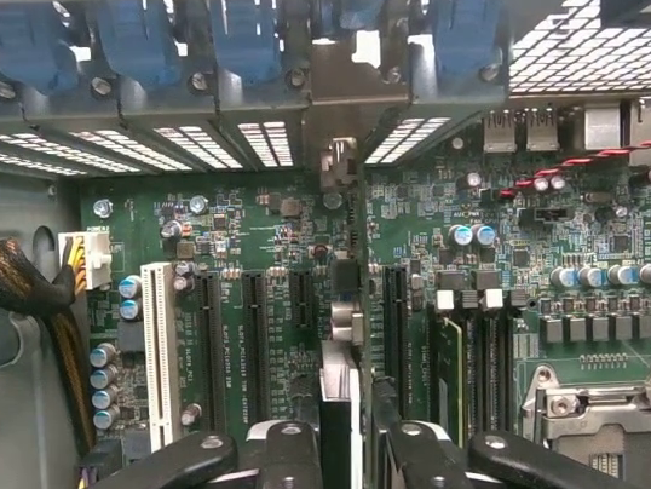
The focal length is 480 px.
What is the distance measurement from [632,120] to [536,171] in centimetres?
4.0

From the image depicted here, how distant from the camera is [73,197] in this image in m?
0.209

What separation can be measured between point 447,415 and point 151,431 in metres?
0.124

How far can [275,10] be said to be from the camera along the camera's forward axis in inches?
3.61

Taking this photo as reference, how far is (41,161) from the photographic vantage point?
0.152 meters

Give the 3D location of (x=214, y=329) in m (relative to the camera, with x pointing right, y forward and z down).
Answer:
(-0.048, 0.207, 0.037)

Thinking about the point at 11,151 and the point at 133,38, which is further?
the point at 11,151

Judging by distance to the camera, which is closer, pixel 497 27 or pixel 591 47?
pixel 497 27

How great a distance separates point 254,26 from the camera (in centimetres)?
8.7

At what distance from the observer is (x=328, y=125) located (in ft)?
0.400

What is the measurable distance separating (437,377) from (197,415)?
0.106 meters

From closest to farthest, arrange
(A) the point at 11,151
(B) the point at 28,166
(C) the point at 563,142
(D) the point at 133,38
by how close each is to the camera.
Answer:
(D) the point at 133,38
(A) the point at 11,151
(B) the point at 28,166
(C) the point at 563,142

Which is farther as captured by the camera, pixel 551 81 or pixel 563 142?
pixel 563 142

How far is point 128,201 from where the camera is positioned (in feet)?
0.678

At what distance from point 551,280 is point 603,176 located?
5.2 cm

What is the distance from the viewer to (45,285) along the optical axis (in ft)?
0.487

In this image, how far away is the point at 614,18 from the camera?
0.274 ft

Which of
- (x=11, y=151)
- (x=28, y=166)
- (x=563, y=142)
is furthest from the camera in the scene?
(x=563, y=142)

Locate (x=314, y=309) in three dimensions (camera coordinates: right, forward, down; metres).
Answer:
(-0.005, 0.211, 0.029)

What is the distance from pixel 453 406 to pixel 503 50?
140 mm

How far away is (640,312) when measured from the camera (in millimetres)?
216

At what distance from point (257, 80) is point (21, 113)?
5.1cm

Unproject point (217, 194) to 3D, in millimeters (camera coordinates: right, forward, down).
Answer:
(-47, 208, -22)
